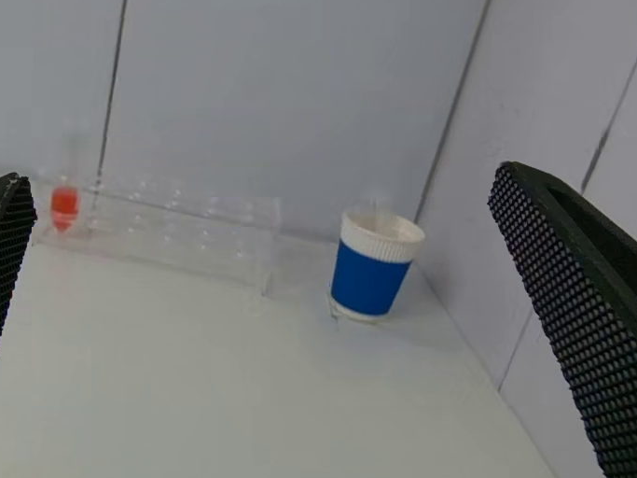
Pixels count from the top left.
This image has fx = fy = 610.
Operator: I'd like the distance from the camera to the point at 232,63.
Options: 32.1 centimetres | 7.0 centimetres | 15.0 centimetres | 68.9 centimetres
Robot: 68.9 centimetres
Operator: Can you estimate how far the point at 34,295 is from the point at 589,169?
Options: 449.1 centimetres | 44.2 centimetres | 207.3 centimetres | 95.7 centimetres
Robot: 44.2 centimetres
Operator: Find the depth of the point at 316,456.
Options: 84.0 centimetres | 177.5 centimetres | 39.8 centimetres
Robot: 39.8 centimetres
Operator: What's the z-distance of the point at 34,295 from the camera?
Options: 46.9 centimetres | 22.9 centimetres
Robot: 46.9 centimetres
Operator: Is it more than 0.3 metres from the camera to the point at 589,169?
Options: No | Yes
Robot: Yes
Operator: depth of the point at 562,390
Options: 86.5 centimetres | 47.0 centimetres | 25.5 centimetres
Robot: 47.0 centimetres
